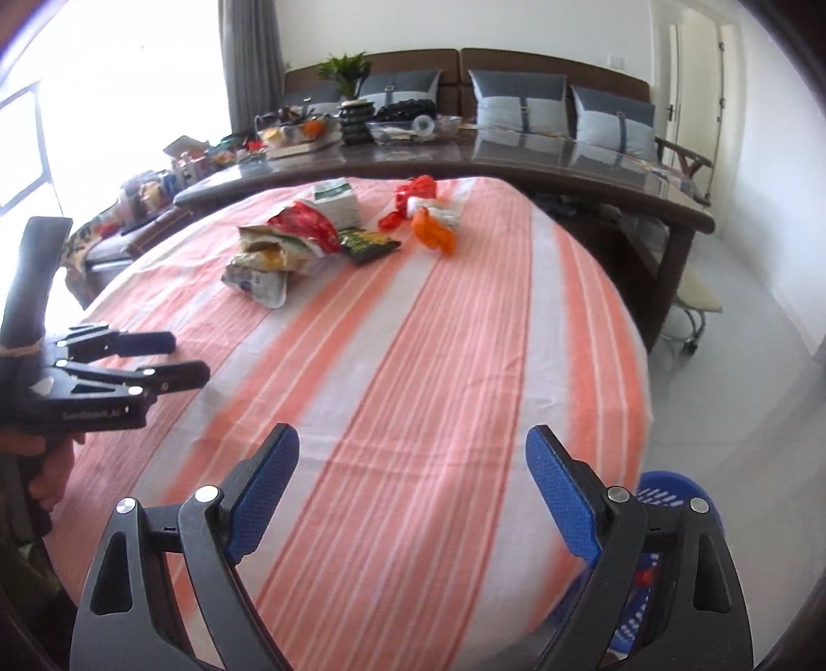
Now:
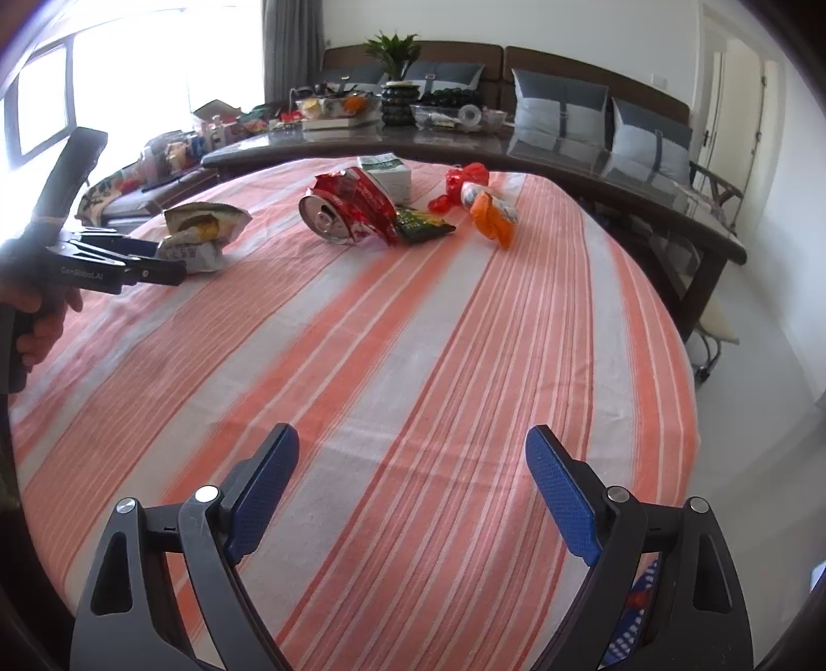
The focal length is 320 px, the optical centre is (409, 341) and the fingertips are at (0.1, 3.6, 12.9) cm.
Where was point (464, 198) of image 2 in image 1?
[409, 213]
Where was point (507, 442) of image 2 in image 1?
[438, 435]
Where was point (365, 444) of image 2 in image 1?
[314, 446]
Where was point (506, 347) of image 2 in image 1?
[441, 349]
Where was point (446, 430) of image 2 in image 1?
[383, 429]
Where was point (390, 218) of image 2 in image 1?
[335, 244]
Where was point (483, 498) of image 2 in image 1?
[414, 486]
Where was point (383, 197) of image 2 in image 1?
[329, 225]
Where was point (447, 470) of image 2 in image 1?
[383, 463]
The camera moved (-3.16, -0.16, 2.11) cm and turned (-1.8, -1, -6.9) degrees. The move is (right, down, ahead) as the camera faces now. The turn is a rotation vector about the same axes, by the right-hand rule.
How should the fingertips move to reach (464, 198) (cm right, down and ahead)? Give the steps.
Same point in image 1: (409, 213)
Lens distortion: too large to triangulate
Estimated depth ~ 28.5 cm
Right of the camera ~ 5.3 cm
Down from the camera ~ -13.9 cm
From the fingertips = (right, down, depth) - fingertips = (5.3, -13.9, 28.5) - (0.1, 3.6, 12.9) = (5.2, -17.5, 15.6) cm
Would closing now pinch that exact spot? no
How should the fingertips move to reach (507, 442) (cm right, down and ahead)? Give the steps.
Same point in image 1: (438, 435)
Lens distortion: too large to triangulate
Estimated depth ~ 12.8 cm
Right of the camera ~ 4.2 cm
Down from the camera ~ 4.3 cm
From the fingertips = (right, down, depth) - fingertips = (4.2, 4.3, 12.8) - (0.1, 3.6, 12.9) = (4.1, 0.7, -0.1) cm
Would closing now pinch that exact spot? maybe
